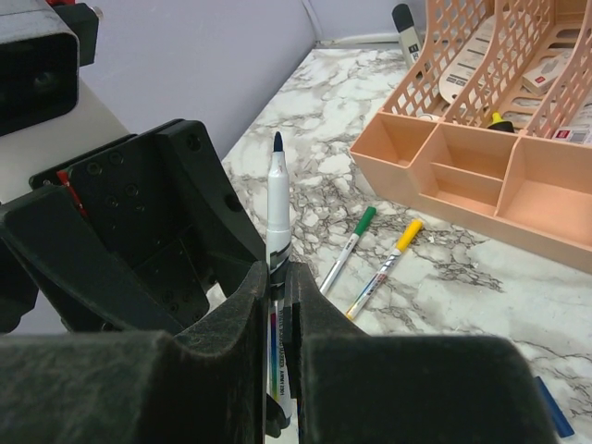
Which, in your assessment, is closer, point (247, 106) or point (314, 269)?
point (314, 269)

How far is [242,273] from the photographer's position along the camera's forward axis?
16.8 centimetres

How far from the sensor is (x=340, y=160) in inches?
21.61

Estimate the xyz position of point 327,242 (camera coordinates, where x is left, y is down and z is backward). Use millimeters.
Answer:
(-40, 25, -481)

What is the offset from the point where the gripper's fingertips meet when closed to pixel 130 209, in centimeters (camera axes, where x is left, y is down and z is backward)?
(6.5, -2.4, -0.8)

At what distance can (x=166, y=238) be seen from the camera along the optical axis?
6.78 inches

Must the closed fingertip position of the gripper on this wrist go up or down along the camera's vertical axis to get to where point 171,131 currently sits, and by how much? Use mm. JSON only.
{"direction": "up", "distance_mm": 58}

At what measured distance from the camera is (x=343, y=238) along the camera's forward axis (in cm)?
47.1

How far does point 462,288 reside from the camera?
0.36m

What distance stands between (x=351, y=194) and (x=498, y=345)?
1.554 ft

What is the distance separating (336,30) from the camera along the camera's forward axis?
2.466ft

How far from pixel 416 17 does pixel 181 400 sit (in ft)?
2.26

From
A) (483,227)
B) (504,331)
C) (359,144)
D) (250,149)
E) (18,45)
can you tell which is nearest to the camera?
(18,45)

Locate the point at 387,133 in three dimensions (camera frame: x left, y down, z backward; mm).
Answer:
(-111, -111, -450)

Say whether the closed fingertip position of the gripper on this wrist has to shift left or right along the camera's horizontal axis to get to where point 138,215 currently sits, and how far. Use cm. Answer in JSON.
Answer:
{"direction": "left", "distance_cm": 6.3}

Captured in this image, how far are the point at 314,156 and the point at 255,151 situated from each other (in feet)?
0.47

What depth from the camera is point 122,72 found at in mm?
591

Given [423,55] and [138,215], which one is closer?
[138,215]

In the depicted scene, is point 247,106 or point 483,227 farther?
point 247,106

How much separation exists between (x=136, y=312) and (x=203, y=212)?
0.05 metres

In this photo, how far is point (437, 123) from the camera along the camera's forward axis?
0.37 metres

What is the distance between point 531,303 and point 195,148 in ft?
1.05

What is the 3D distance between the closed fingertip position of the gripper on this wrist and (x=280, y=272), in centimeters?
1.6

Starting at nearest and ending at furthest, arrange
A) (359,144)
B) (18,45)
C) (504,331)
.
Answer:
(18,45)
(504,331)
(359,144)

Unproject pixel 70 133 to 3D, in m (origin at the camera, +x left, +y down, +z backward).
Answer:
(0.093, -0.037, -0.148)

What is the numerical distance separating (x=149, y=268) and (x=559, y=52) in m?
0.53

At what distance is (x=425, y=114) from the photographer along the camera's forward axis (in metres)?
0.48
